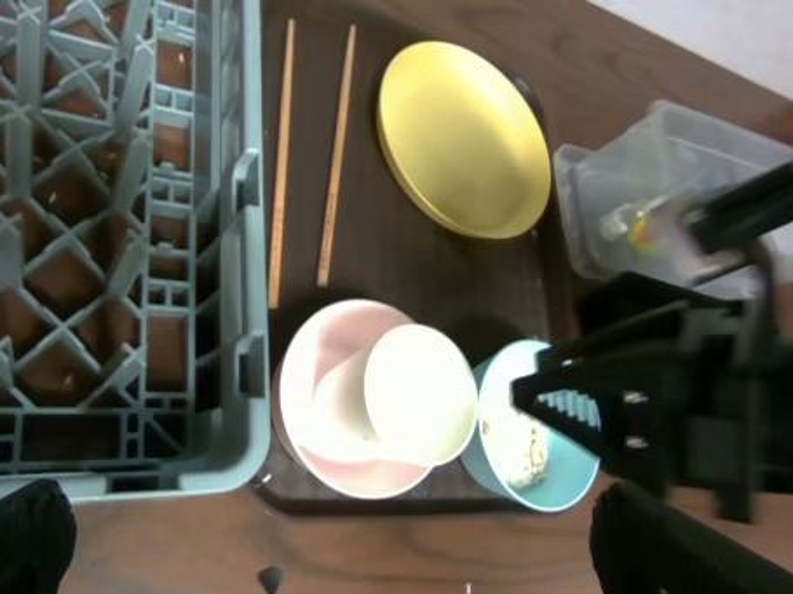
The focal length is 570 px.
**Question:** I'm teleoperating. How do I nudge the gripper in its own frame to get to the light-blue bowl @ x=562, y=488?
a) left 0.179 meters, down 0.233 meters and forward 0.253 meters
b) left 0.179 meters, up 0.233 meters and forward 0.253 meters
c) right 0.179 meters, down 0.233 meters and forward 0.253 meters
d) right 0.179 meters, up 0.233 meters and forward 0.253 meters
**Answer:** c)

